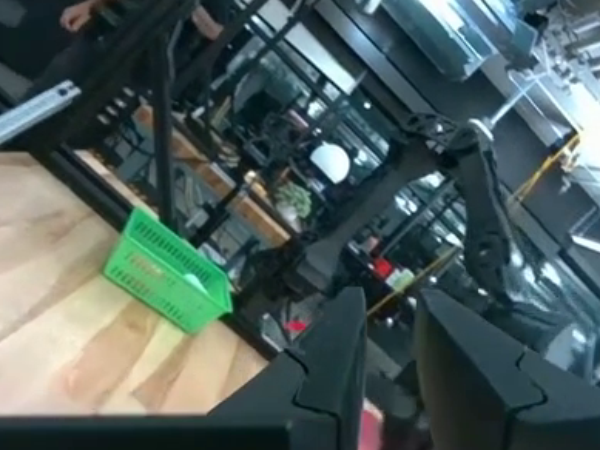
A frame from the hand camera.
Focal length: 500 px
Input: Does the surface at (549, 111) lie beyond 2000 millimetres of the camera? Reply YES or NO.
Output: YES.
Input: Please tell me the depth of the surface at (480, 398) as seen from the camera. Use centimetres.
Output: The surface at (480, 398) sits about 6.6 centimetres away.
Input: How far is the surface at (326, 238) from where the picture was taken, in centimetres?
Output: It's about 71.1 centimetres away.
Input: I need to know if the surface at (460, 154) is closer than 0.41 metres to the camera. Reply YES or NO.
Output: NO.
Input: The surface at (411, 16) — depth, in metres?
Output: Roughly 4.250 metres from the viewpoint.
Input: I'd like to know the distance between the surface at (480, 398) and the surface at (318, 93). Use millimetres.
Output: Roughly 4496 millimetres.
